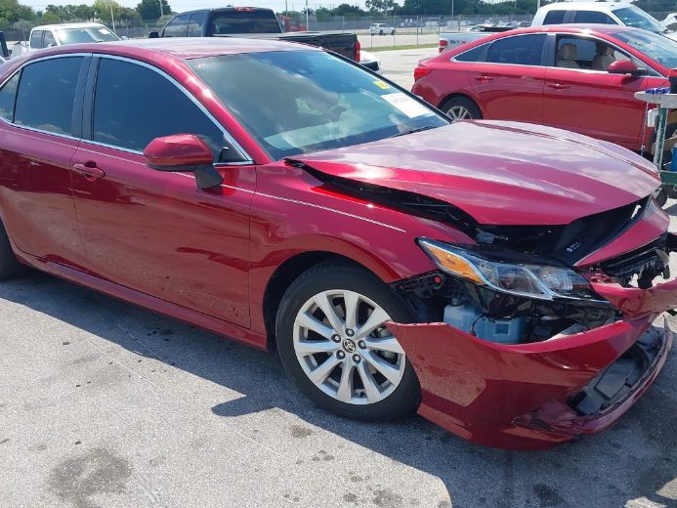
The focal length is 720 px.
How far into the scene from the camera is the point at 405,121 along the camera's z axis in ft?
13.5

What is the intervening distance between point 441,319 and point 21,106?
10.6ft

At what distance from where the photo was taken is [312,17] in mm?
75069

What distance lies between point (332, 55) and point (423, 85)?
4.66m

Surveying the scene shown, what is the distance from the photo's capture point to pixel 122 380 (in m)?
3.74

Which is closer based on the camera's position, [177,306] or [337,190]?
[337,190]

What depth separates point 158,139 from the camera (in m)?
3.32

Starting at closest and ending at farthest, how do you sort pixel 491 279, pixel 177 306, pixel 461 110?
pixel 491 279, pixel 177 306, pixel 461 110

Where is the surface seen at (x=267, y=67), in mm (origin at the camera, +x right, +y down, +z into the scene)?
(-401, -1045, 4009)

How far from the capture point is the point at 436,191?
2.93 metres

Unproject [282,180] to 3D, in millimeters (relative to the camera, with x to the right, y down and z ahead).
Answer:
(-256, -339, 3289)

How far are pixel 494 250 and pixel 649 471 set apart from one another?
107cm

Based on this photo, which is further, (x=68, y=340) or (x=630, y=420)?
(x=68, y=340)

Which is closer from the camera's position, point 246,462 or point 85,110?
point 246,462

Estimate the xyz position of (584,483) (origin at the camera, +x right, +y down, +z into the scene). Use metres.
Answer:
(0.96, 0.90, 2.83)

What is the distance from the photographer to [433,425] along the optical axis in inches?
128

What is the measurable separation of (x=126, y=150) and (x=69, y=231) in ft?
2.34

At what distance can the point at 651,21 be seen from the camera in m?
14.0

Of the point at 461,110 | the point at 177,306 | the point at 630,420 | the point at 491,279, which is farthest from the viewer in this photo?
the point at 461,110

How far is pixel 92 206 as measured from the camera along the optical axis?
4.03 meters

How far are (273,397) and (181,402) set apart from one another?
450 millimetres

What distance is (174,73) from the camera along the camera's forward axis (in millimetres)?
3757

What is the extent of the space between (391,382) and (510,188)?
97 centimetres
